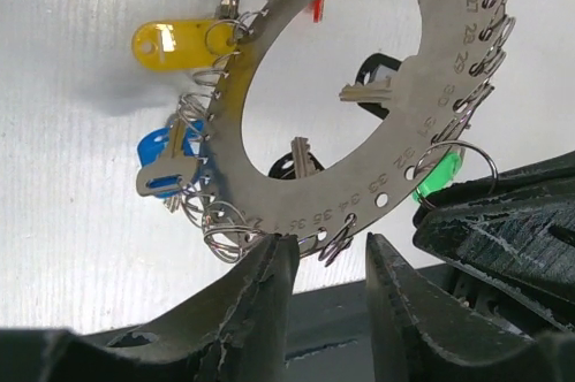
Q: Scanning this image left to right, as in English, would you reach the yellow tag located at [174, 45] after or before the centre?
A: before
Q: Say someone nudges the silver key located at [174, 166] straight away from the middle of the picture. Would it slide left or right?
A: left
